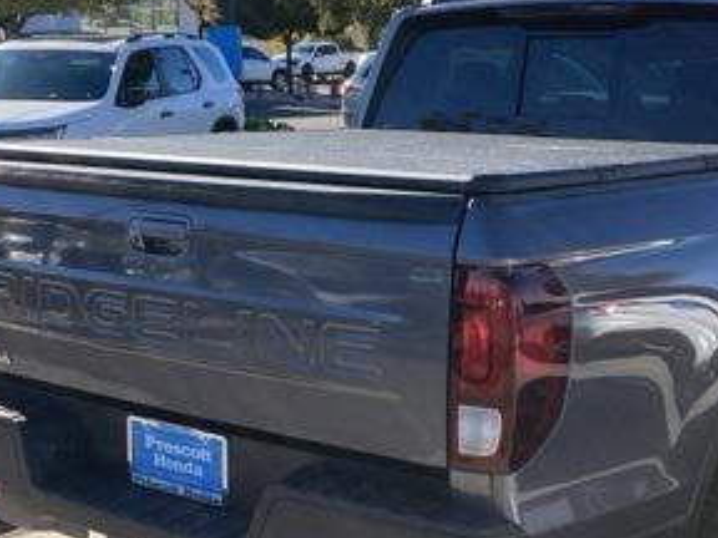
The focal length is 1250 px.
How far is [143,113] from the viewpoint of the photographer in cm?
1140

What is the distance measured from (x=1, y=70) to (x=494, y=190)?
33.0ft

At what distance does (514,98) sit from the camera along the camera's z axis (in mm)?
4397

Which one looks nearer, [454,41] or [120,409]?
[120,409]

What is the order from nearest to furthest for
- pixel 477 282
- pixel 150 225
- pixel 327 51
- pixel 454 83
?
pixel 477 282 → pixel 150 225 → pixel 454 83 → pixel 327 51

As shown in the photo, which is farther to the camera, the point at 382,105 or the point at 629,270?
the point at 382,105

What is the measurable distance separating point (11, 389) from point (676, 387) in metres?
1.80

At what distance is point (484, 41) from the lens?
4528 millimetres

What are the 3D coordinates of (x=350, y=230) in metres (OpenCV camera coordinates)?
(-0.02, -0.08, 2.62)

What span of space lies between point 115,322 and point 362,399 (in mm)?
751

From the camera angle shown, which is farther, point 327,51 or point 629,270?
point 327,51

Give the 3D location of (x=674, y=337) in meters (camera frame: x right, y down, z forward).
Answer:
(0.70, 0.15, 2.74)

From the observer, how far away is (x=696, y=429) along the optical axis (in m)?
2.83

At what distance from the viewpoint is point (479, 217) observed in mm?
2464

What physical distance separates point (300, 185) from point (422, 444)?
2.03ft

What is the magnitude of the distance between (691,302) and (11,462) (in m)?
1.74

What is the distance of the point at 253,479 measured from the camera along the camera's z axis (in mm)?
2895

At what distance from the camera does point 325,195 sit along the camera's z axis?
8.80 feet

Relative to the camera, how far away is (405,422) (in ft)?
8.47

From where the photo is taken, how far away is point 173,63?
1225 centimetres

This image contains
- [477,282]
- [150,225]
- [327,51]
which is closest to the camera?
[477,282]

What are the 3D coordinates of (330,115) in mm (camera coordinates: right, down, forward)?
(-653, -3538, 28889)

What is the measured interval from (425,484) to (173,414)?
0.73m
